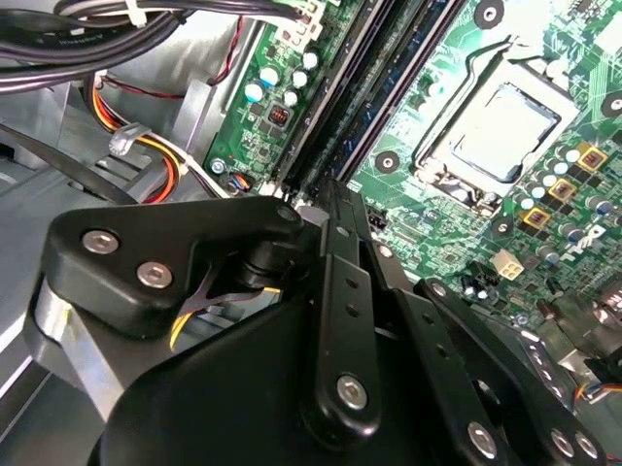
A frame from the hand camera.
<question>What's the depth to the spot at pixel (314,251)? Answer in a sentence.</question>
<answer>The camera is 11.8 cm from the spot at pixel (314,251).</answer>
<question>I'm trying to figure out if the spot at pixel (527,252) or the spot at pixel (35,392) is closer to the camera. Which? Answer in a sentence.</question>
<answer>The spot at pixel (35,392) is closest.</answer>
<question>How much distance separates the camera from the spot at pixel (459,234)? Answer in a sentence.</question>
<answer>The depth is 21.3 cm.</answer>
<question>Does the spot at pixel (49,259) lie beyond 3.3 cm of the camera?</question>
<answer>yes</answer>
